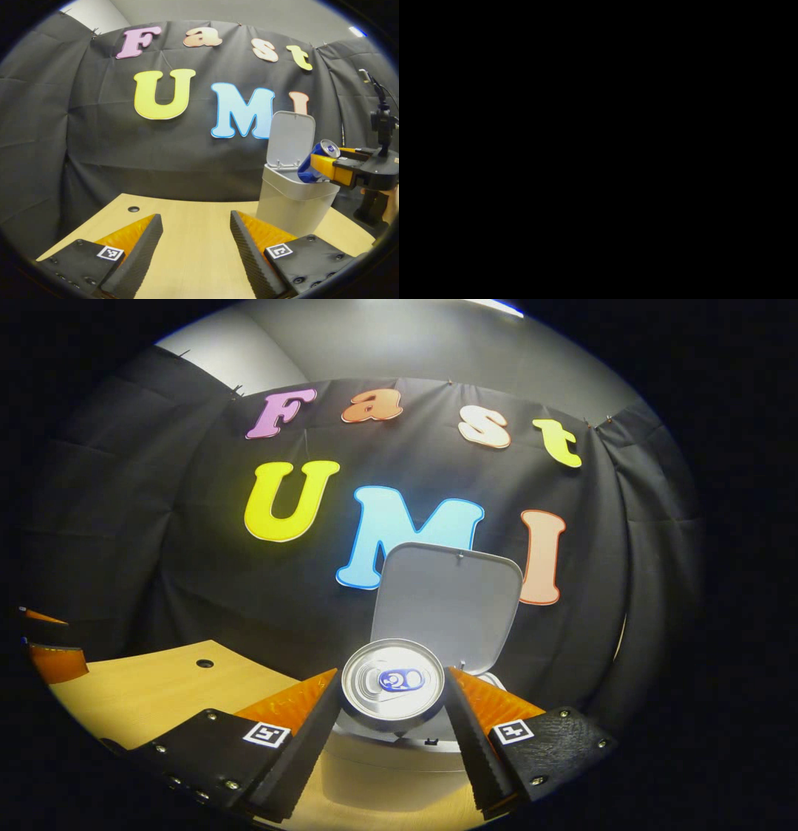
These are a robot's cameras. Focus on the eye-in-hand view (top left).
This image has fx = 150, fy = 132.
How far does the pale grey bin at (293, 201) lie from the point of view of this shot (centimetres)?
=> 31.2 centimetres
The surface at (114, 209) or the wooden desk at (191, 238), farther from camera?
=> the surface at (114, 209)
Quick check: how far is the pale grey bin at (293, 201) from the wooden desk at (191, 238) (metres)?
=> 0.390 metres
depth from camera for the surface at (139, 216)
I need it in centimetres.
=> 59.7 centimetres
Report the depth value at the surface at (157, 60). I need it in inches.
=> 27.8 inches
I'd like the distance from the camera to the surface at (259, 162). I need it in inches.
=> 29.2 inches
